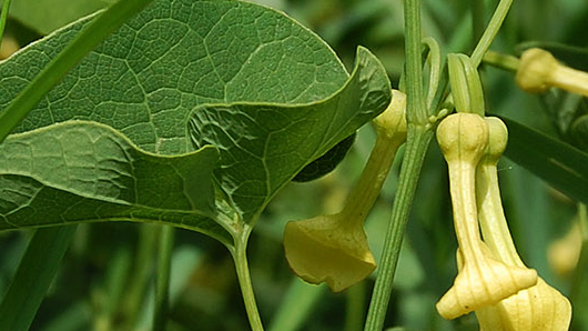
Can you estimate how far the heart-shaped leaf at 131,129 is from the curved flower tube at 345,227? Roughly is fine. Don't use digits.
three centimetres
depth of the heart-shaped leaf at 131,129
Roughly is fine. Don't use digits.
twenty-six centimetres
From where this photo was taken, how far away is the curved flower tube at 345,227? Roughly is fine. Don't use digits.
twenty-seven centimetres
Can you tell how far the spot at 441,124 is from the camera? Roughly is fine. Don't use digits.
twenty-five centimetres
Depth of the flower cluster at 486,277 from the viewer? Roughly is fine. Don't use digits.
twenty-four centimetres
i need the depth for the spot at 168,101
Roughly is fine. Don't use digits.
twenty-six centimetres
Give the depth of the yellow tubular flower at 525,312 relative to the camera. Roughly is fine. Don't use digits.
twenty-five centimetres
